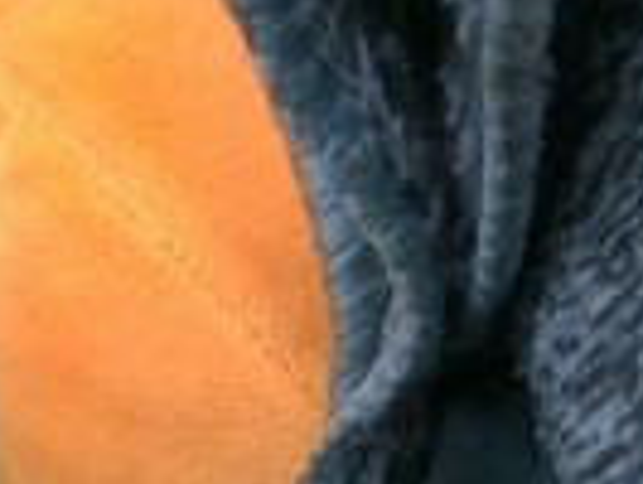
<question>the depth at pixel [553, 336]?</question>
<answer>3.1in</answer>
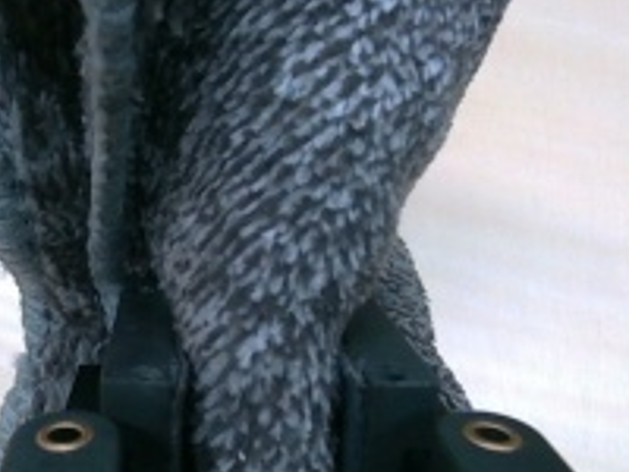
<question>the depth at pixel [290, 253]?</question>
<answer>2.9in</answer>
